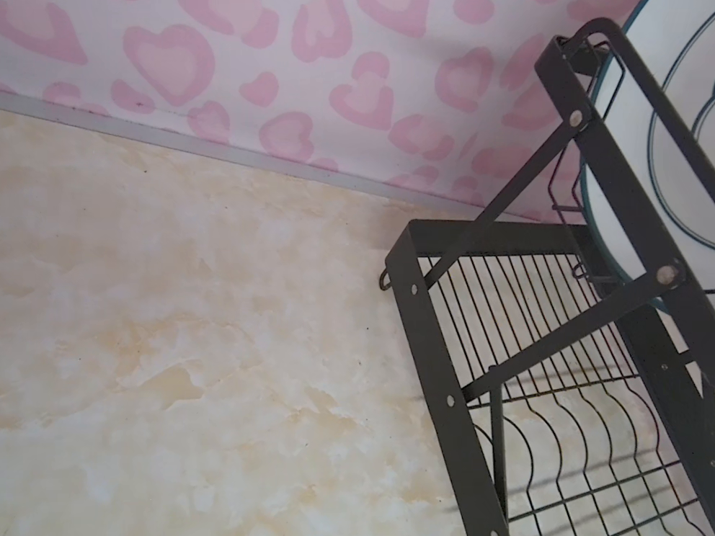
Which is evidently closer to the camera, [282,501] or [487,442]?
[282,501]

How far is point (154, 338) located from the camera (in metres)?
0.370

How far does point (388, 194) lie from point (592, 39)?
237 mm

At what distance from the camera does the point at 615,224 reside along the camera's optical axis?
278 mm

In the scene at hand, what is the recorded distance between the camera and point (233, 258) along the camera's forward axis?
0.432 meters

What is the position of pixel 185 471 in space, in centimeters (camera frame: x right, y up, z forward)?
(-11.9, -13.4, 32.8)

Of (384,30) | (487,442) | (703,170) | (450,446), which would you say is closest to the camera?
(703,170)

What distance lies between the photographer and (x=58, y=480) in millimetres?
300

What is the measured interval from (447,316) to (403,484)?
164 mm

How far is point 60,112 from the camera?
18.16 inches

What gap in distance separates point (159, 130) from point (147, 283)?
0.164 m

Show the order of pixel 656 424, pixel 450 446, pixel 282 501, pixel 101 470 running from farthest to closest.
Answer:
pixel 656 424 > pixel 450 446 > pixel 282 501 > pixel 101 470

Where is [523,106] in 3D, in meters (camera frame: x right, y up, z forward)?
(0.173, 0.153, 0.517)

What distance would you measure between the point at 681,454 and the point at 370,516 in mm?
340

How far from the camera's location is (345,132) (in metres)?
0.525

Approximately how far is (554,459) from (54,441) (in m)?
0.410

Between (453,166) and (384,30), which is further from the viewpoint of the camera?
(453,166)

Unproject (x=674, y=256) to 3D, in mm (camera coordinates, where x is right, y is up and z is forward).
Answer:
(148, 4, 221)

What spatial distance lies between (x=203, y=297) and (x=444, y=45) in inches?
11.82

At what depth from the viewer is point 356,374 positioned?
414 mm

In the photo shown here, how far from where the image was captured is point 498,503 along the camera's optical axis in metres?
0.319

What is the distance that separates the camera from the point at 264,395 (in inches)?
14.80

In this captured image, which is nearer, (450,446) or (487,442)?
(450,446)
